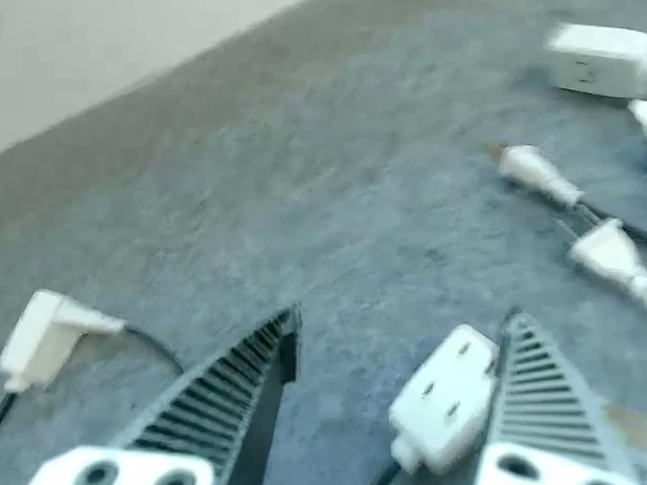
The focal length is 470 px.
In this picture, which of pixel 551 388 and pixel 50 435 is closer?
pixel 551 388

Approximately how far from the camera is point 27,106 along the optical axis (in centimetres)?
47.5

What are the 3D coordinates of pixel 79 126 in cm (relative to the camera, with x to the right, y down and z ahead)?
(-21.1, -10.0, 41.3)

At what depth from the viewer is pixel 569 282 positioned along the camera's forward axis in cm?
20.7

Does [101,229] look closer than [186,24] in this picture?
Yes

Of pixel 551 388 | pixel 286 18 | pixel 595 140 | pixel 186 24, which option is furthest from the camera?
pixel 186 24

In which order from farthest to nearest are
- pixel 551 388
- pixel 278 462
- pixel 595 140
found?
pixel 595 140 → pixel 278 462 → pixel 551 388

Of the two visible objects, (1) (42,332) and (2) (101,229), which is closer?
(1) (42,332)

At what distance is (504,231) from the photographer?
9.00 inches

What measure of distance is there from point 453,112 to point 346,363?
16.0 centimetres

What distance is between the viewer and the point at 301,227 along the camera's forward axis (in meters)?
0.272

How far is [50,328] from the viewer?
0.882 feet

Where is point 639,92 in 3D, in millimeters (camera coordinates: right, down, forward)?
(163, -77, 247)

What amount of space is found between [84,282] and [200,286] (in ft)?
0.291

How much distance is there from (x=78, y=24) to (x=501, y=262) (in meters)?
0.449

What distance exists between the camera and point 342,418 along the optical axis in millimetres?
207

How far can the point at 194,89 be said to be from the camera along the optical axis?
0.386 m

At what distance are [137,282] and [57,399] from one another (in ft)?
0.251

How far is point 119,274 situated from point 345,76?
0.656 feet

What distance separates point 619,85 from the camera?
0.249 metres

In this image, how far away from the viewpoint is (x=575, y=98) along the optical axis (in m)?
0.261

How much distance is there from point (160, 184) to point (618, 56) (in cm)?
28.5

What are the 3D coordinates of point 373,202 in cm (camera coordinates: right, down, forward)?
(2.8, -2.3, 26.5)
